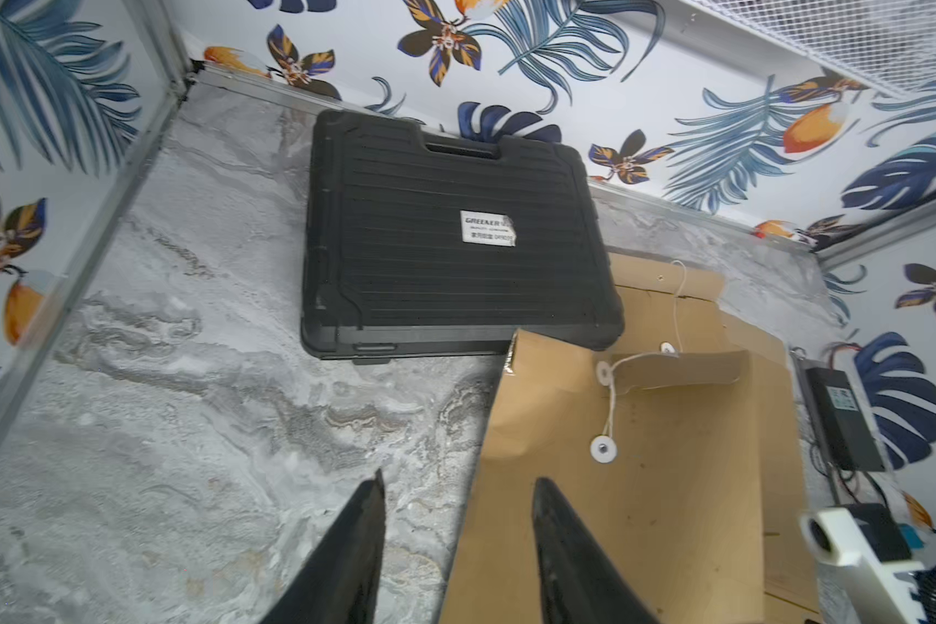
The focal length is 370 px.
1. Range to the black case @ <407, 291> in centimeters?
37.1 centimeters
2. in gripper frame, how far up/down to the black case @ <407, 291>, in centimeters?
7.8 centimeters down
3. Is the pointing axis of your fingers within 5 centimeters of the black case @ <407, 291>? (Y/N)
N
